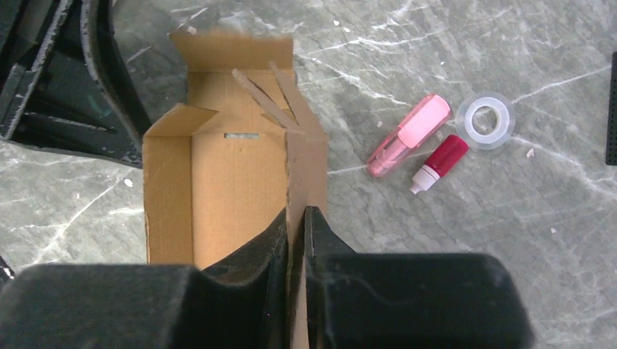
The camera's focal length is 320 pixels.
How far left or right should I steer the arm to line up with the tape roll? Report lengths in inches.
=> Right 6.1 inches
what sideways move puts the gripper in line with the pink pen at [427, 116]? Report lengths in inches.
=> Right 3.9 inches
Please say if the red bottle is on the left or right of the tool.
=> Right
How far does the TCP still need to travel forward to reach the level of the tape roll? Report lengths in inches.
=> Around 4.5 inches
Where does the box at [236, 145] sit, left or right, with respect to the gripper?
=> Left
What distance along the pointing axis separates the jaws from the box? Report lengths in inches.
=> Around 4.1 inches
